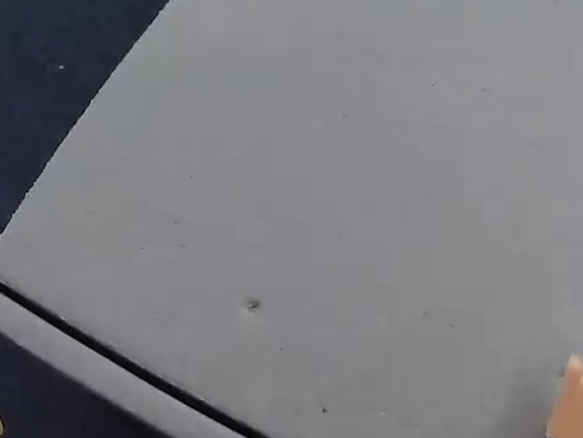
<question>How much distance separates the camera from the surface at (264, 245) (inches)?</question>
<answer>The surface at (264, 245) sits about 5.5 inches away.</answer>
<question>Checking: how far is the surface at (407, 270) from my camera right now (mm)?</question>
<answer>Approximately 139 millimeters.</answer>
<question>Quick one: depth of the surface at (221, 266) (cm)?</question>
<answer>13.7 centimeters from the camera.</answer>
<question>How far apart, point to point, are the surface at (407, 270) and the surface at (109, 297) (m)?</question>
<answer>0.056 meters</answer>
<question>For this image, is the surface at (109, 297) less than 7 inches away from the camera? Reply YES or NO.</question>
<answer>YES</answer>
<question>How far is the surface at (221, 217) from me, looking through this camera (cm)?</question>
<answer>14.1 centimeters, roughly.</answer>
